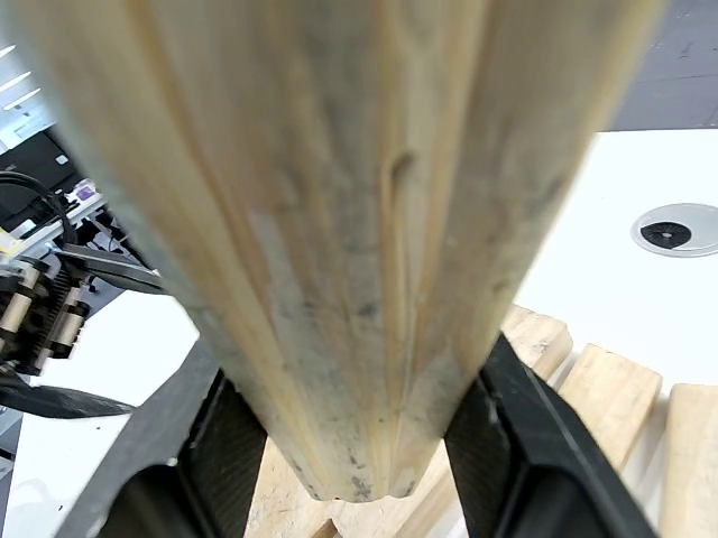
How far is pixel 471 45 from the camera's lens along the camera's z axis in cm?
3.3

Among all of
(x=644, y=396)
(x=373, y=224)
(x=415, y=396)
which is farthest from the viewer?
(x=644, y=396)

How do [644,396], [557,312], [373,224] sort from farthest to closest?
[557,312]
[644,396]
[373,224]

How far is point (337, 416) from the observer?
0.219ft

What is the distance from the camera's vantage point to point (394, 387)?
0.061 m

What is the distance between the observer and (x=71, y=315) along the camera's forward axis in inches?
7.73

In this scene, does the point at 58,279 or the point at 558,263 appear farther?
the point at 558,263

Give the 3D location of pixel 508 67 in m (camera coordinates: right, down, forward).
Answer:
(0.015, -0.022, 0.034)

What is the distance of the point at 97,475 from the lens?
53mm

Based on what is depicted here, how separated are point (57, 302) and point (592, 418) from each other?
0.293 meters

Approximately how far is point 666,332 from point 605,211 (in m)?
0.129

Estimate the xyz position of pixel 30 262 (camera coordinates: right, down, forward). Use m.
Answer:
(-0.177, -0.015, 0.185)

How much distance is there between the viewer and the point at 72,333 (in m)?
0.196

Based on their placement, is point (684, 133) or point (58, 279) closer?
point (58, 279)

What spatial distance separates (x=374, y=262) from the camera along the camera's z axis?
4.6 centimetres

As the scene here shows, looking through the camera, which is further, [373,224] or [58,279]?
[58,279]

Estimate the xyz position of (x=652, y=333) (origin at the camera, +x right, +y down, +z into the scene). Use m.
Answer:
(0.178, 0.026, 0.204)

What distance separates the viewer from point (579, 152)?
1.57 inches

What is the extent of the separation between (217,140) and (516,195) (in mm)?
35

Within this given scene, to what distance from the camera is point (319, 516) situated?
7.39 inches

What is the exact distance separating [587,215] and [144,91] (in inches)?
13.48

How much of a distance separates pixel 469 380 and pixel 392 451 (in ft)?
0.095

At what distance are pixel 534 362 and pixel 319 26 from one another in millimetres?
204
